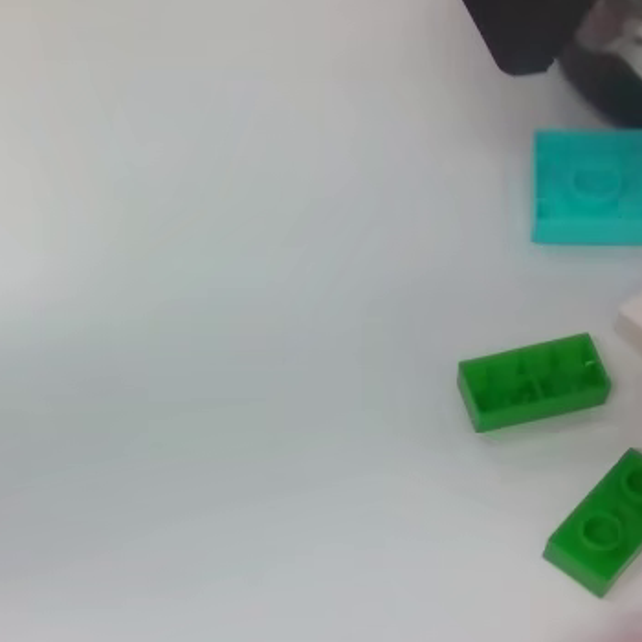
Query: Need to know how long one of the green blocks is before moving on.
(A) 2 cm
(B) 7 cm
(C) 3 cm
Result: C
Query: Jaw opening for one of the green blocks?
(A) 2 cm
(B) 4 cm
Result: A
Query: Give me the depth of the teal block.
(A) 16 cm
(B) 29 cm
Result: B
